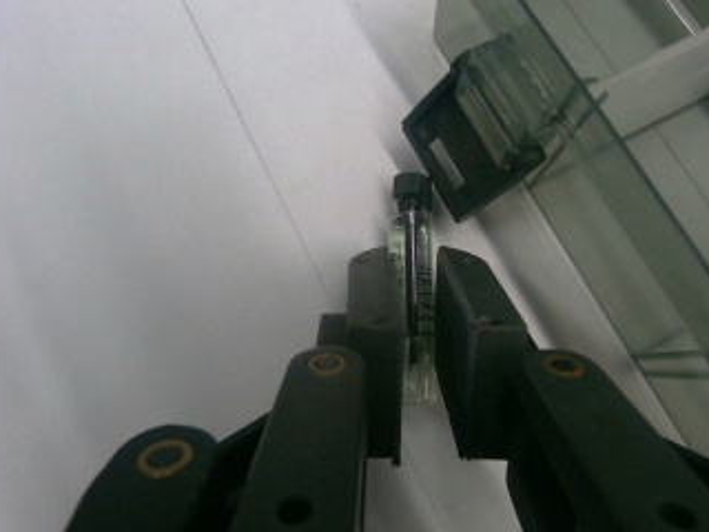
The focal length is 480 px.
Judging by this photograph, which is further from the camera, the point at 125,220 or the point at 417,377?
the point at 125,220

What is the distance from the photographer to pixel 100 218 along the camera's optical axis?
0.404ft

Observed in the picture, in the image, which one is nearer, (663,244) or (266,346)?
(663,244)

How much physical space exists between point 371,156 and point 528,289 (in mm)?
51

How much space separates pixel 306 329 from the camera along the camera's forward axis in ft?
0.374

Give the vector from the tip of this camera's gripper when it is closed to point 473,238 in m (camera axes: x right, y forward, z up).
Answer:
(0.016, 0.004, 0.013)

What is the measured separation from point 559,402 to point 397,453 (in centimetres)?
2.7

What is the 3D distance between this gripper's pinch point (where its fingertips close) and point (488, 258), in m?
0.022

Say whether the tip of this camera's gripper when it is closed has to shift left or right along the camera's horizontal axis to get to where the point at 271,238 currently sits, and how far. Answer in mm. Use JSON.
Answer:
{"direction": "left", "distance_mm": 33}

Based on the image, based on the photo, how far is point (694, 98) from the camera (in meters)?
0.115

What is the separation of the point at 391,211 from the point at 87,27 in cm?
10.1

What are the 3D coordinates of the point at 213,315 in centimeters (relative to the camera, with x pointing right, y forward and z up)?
(-3.3, 11.6, -1.2)

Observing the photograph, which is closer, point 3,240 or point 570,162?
point 570,162

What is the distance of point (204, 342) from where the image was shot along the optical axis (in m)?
0.115

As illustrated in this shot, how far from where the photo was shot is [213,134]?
0.415ft

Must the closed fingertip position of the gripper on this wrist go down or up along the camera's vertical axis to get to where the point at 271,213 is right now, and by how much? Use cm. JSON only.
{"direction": "up", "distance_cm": 1.9}

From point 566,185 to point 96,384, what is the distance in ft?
0.370

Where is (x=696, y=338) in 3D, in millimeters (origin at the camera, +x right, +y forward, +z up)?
(55, 75, -12)

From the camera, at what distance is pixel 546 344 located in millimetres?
109

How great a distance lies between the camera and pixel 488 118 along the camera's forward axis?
0.306 feet

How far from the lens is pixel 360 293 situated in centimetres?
8.5

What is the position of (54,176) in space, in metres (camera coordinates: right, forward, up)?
(-0.078, 0.126, 0.023)

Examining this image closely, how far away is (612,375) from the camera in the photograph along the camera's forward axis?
107 millimetres

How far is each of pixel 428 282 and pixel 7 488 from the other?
4.15 inches

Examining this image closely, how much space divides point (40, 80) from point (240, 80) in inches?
2.16
